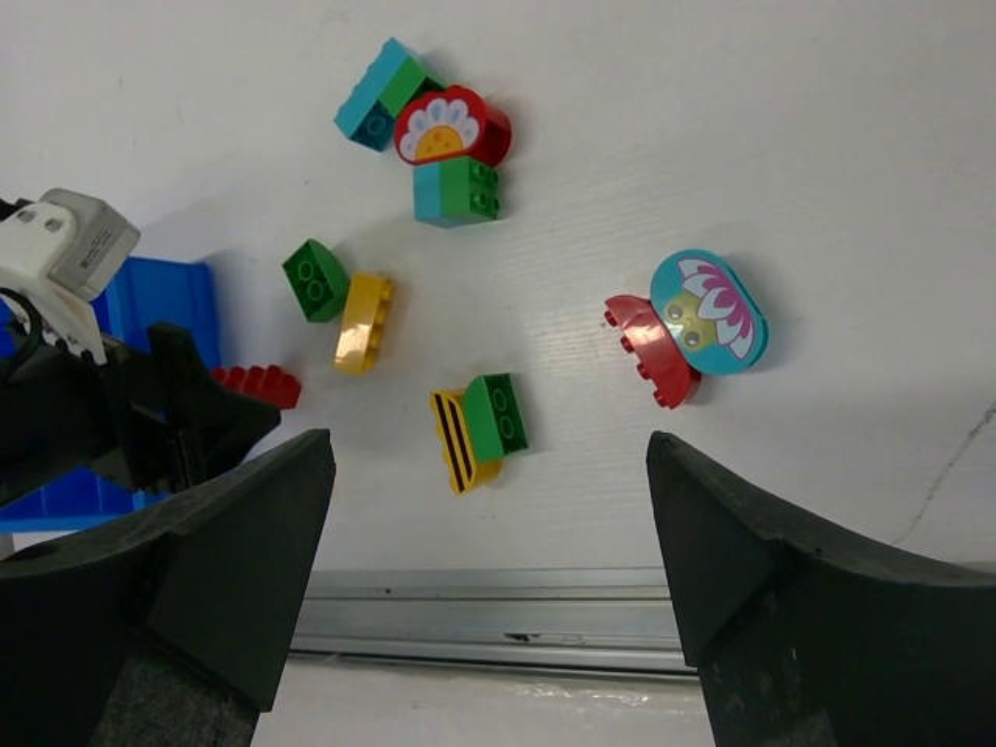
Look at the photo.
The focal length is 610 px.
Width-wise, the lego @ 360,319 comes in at 2.7 centimetres.
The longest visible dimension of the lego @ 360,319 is 6.5 centimetres.
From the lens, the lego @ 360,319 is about 38.3 centimetres away.
